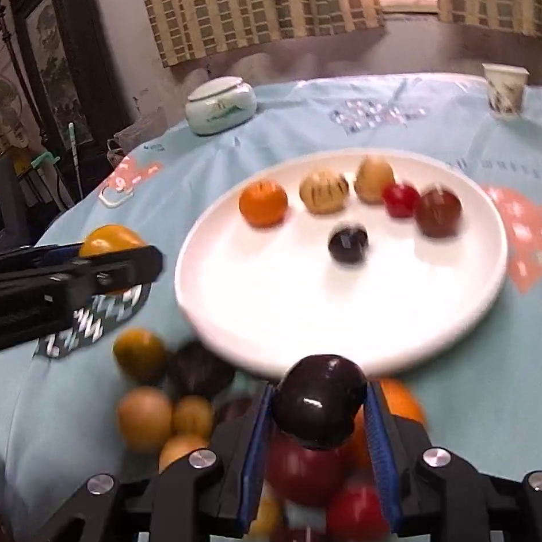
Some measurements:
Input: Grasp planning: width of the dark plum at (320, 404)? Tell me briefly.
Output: Something like 28 mm.
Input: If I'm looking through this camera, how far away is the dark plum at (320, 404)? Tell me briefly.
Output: Somewhere near 107 mm.
